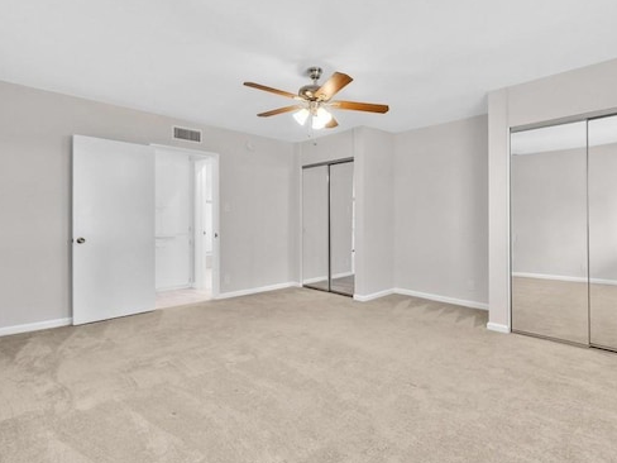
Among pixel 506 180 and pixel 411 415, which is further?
pixel 506 180

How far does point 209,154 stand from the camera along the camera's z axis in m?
5.29

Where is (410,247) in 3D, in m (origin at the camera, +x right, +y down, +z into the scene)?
(1.62, 0.24, 5.36)

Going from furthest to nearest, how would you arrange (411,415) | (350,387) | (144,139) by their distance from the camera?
(144,139)
(350,387)
(411,415)

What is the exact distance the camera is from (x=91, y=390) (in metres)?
2.59

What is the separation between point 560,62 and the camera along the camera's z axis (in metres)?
2.89

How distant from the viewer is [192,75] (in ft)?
11.4

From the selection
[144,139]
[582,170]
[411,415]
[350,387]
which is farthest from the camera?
[144,139]

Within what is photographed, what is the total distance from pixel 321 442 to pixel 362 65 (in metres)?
2.91

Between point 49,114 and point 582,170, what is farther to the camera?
point 49,114

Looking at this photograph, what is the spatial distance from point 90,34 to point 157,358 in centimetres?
265

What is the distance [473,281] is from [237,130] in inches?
164

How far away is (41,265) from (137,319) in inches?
45.0

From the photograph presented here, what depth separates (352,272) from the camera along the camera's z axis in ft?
18.8

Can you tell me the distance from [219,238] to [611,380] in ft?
15.6

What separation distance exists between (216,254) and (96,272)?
1564mm

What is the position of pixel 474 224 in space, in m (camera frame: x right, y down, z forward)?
(2.30, -0.10, 4.59)

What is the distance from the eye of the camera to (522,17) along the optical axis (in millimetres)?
2271

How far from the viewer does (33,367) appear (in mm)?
3016

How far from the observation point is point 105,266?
435cm

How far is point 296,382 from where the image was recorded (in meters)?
2.58

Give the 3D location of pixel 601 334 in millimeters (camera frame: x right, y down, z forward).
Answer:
(2781, 976, 3088)

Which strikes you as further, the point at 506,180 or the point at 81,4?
the point at 506,180
